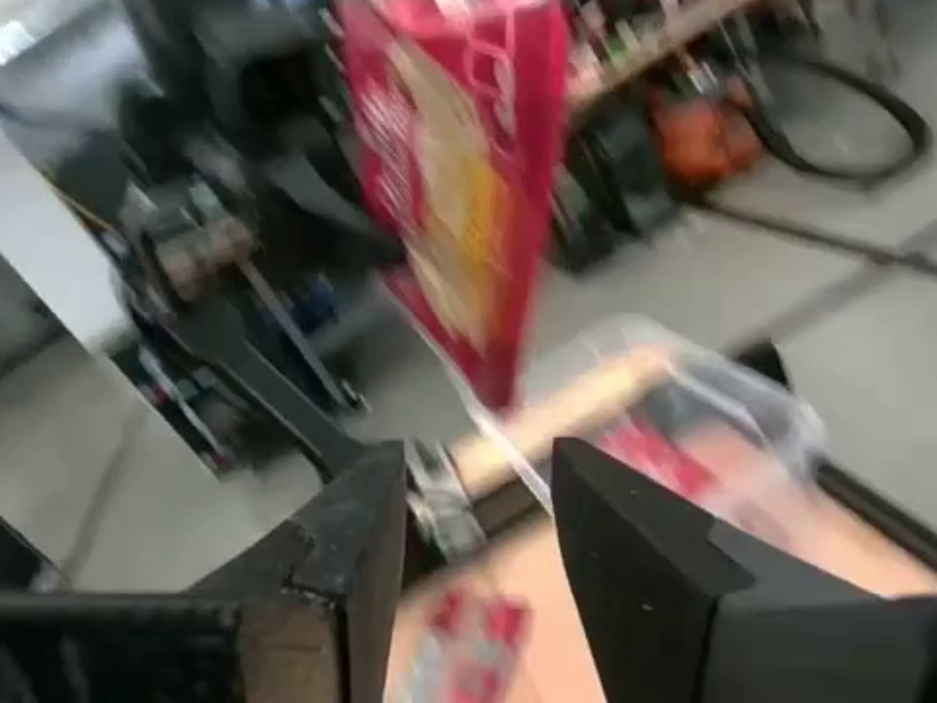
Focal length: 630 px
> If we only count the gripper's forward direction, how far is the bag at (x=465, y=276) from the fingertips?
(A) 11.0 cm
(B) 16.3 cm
A
